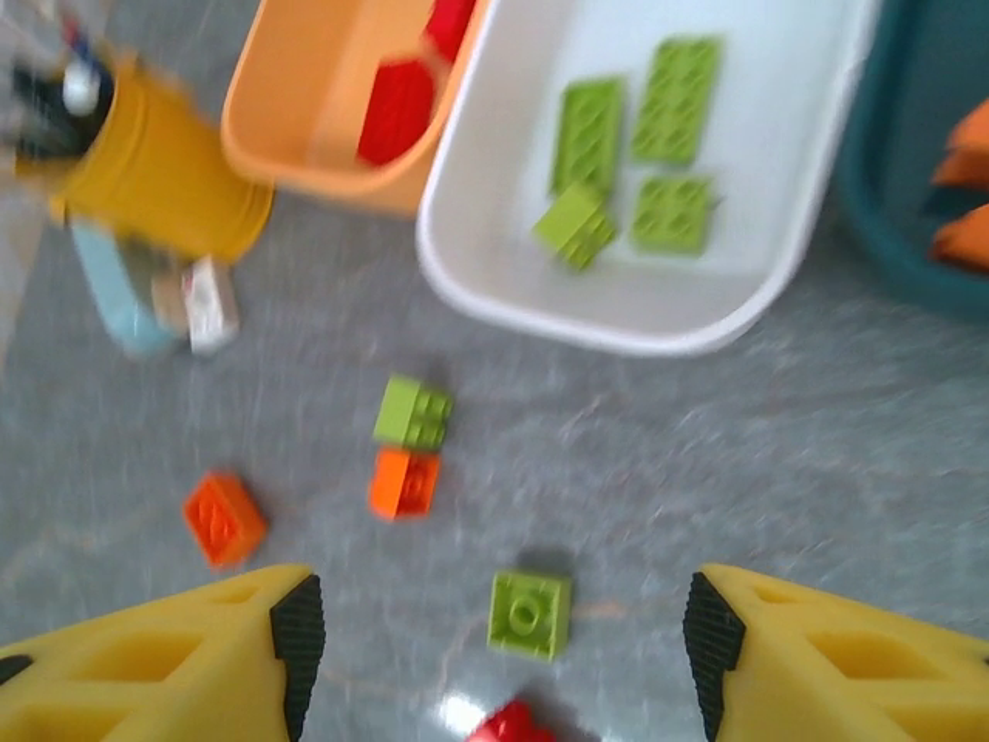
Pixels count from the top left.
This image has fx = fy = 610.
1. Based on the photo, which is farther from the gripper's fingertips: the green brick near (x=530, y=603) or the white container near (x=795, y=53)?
white container
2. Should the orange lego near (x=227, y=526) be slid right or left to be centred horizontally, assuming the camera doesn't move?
right
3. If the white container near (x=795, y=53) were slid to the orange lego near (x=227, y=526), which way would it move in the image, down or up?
down
